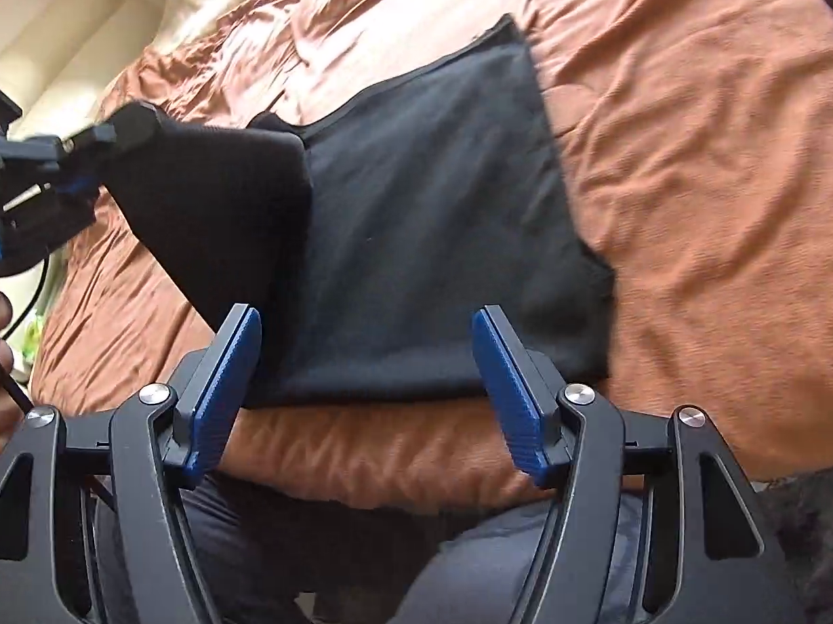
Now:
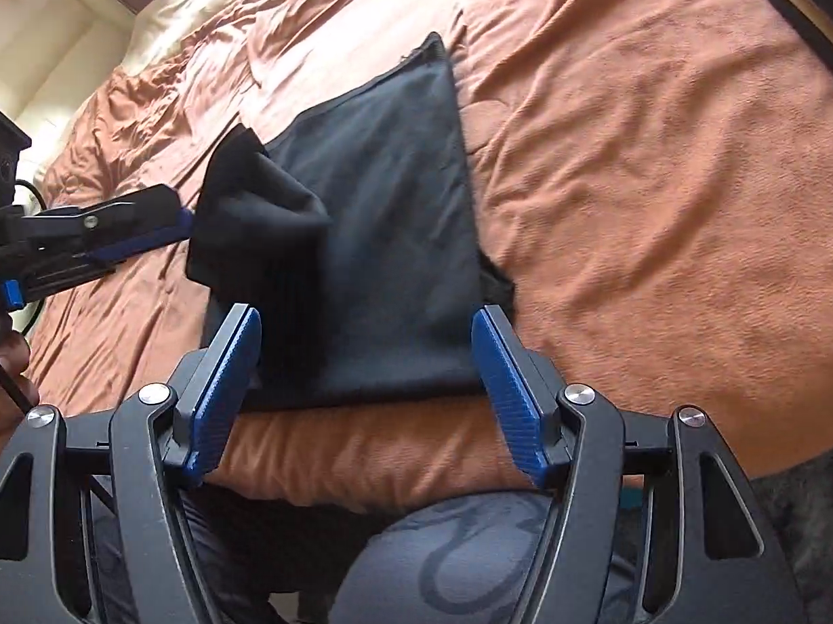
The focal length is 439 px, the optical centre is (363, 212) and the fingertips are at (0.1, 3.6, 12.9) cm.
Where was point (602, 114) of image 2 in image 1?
[689, 105]
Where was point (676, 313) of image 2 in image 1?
[769, 302]
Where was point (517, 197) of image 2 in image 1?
[610, 182]
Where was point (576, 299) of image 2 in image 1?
[678, 287]
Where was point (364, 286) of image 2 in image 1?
[442, 274]
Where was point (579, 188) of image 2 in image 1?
[674, 175]
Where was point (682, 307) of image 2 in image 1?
[774, 297]
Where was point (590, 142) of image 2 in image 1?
[679, 131]
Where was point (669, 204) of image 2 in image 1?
[758, 196]
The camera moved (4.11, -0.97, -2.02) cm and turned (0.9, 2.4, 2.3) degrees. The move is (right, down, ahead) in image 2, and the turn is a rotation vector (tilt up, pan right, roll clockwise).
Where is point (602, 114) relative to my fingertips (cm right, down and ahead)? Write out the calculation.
In image 1: (689, 105)
Lens distortion: too large to triangulate
Estimated depth ~ 23.4 cm
Right of the camera ~ 14.6 cm
Down from the camera ~ -5.9 cm
From the fingertips = (right, down, depth) - fingertips = (14.6, -5.9, 23.4) - (0.1, 3.6, 12.9) = (14.5, -9.5, 10.5) cm
Would the fingertips close on that exact spot? no
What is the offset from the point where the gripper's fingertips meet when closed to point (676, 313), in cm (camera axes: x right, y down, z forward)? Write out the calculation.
In image 1: (769, 302)
Lens distortion: too large to triangulate
Estimated depth ~ 16.3 cm
Right of the camera ~ 14.7 cm
Down from the camera ~ 4.8 cm
From the fingertips = (right, down, depth) - fingertips = (14.7, 4.8, 16.3) - (0.1, 3.6, 12.9) = (14.6, 1.2, 3.4) cm
Would the fingertips close on that exact spot? no
